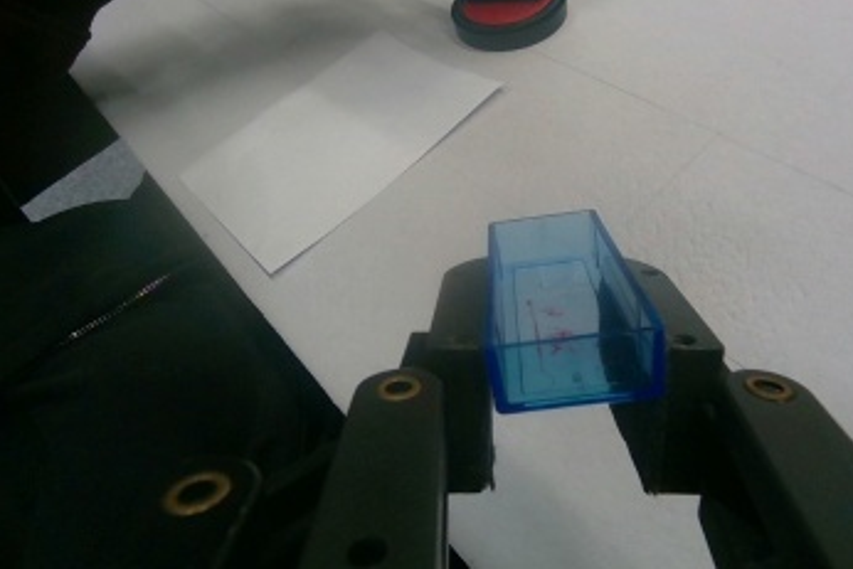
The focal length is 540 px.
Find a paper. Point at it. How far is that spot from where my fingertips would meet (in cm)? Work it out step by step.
Where the fingertips would meet: at (544, 303), depth ≈ 11.2 cm
Paper: at (294, 173), depth ≈ 27.6 cm
Ahead = object depth - fingertip depth = 27.6 - 11.2 = 16.4 cm
Right of the fingertips ≈ -11.6 cm
Down from the fingertips ≈ -5.7 cm
Total distance = √(ahead² + right² + down²) = √(16.4² + (-11.6)² + (-5.7)²) = 20.9 cm
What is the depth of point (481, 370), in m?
0.078
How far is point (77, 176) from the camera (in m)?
1.170
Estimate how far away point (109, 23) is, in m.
0.404
